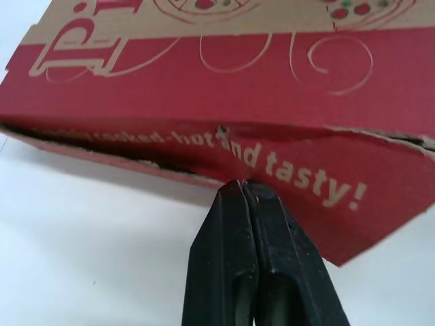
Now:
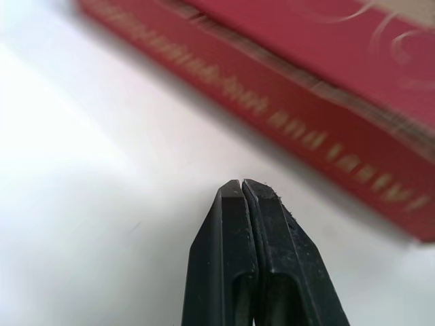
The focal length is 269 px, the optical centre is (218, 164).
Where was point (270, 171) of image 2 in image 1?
hidden
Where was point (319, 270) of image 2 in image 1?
on the gripper
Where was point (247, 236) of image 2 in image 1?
on the gripper
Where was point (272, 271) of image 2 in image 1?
on the gripper
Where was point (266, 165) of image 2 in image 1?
hidden
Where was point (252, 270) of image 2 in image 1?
on the gripper
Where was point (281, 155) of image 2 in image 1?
hidden
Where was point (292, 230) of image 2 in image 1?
on the gripper
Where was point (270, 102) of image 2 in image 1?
hidden
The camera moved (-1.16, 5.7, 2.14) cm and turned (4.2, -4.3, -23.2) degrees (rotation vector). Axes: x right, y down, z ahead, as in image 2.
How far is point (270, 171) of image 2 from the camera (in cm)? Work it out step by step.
In image 1: hidden, so can't triangulate
Estimated depth ≈ 11.2 cm
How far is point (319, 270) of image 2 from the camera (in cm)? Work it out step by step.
In image 1: it moves with the camera, so can't triangulate
Estimated depth ≈ 5.9 cm
